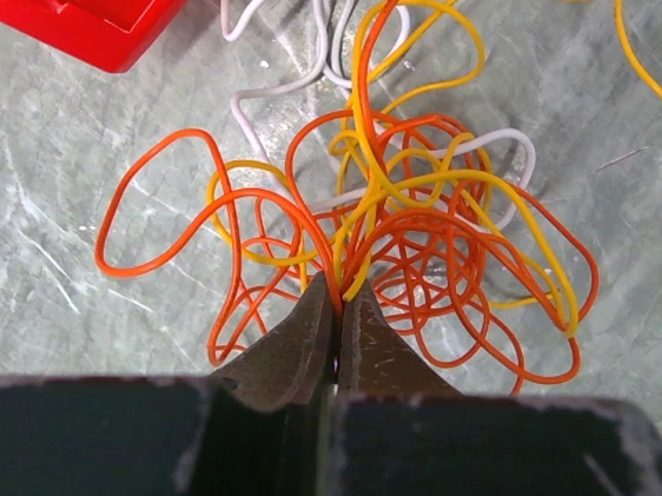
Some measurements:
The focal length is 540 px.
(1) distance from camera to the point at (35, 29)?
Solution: 14.8cm
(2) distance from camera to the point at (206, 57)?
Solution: 19.1cm
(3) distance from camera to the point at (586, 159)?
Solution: 17.9cm
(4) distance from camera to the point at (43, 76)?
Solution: 20.5cm
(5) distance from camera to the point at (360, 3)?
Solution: 17.5cm
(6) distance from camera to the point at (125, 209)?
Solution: 21.8cm
